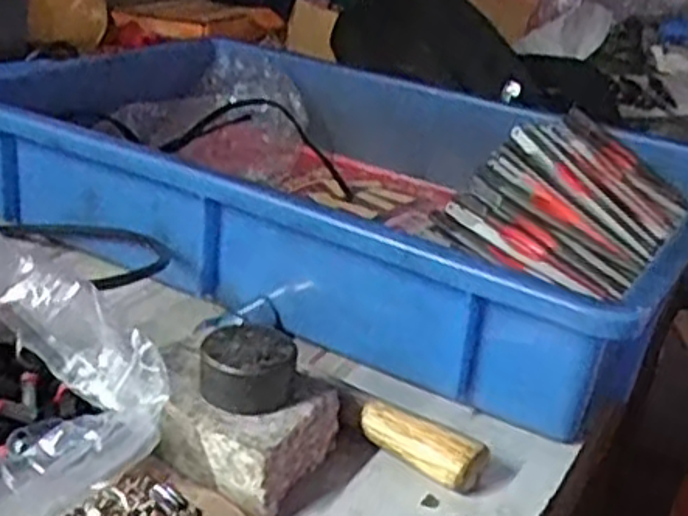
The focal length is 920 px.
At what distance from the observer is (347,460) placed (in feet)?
1.263

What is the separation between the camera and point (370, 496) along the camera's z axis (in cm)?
36.8

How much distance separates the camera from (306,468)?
1.210ft

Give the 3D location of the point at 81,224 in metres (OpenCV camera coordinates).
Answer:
(-0.149, -0.019, 0.520)

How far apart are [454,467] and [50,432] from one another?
0.155 metres

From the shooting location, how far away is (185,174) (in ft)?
1.505

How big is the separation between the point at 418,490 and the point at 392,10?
1.818 feet

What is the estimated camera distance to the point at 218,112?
0.717 metres

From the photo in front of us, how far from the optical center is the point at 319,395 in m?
0.375

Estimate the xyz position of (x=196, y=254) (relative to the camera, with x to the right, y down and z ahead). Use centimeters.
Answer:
(-7.6, -0.2, 47.5)

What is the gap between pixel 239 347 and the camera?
363 millimetres

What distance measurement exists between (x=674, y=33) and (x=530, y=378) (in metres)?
1.248

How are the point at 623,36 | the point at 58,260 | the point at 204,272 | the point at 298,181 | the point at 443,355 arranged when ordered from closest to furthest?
the point at 443,355 < the point at 204,272 < the point at 58,260 < the point at 298,181 < the point at 623,36

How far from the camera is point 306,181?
68.8 centimetres

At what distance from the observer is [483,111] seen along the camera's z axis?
0.662 meters

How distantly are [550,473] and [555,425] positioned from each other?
2.6 centimetres

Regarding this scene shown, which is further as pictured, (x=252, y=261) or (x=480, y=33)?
(x=480, y=33)

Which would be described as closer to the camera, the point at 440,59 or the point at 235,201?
the point at 235,201

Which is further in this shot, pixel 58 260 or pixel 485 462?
pixel 58 260

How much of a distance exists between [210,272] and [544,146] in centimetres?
20.6

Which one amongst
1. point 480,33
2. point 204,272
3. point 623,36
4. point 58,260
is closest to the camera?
point 204,272

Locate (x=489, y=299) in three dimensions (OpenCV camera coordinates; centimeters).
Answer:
(6.1, 1.7, 38.8)

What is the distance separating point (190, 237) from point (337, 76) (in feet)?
0.938
